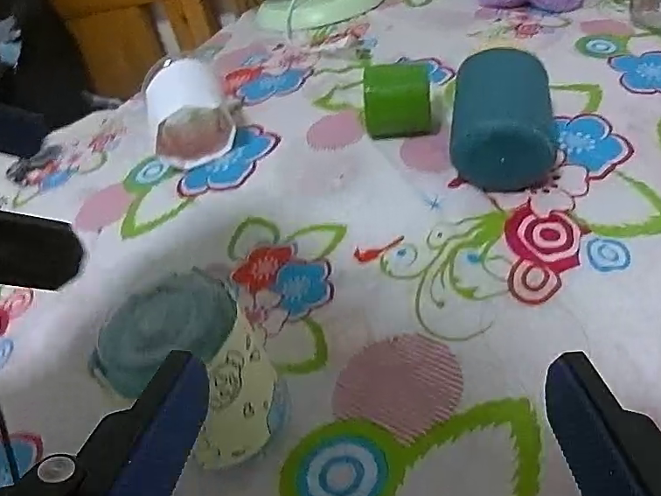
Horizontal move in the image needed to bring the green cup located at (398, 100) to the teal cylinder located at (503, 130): right.
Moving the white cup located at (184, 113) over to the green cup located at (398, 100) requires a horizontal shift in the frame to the right.
